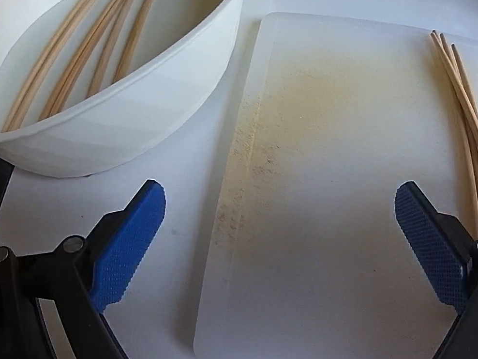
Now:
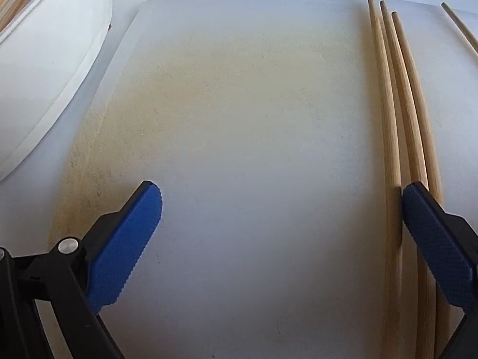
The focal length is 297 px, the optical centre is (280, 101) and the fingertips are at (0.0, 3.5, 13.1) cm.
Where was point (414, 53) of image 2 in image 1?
[468, 78]
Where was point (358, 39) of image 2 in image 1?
[429, 67]
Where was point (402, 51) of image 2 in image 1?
[462, 78]
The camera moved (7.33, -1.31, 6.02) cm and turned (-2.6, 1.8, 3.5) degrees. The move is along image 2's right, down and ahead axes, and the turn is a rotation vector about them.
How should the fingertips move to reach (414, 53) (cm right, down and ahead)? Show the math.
In image 1: (468, 78)
Lens distortion: too large to triangulate
Depth ~ 16.5 cm
Right of the camera ~ 8.1 cm
Down from the camera ~ -2.9 cm
Offset = (right, down, depth) - fingertips = (8.1, -2.9, 16.5) - (0.0, 3.5, 13.1) = (8.1, -6.4, 3.4) cm
Between the fingers? no
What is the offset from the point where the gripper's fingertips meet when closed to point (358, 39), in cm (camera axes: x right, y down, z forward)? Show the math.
In image 1: (429, 67)
Lens distortion: too large to triangulate
Depth ~ 17.1 cm
Right of the camera ~ 4.7 cm
Down from the camera ~ -3.7 cm
Offset = (right, down, depth) - fingertips = (4.7, -3.7, 17.1) - (0.0, 3.5, 13.1) = (4.7, -7.2, 4.0) cm
Between the fingers? no
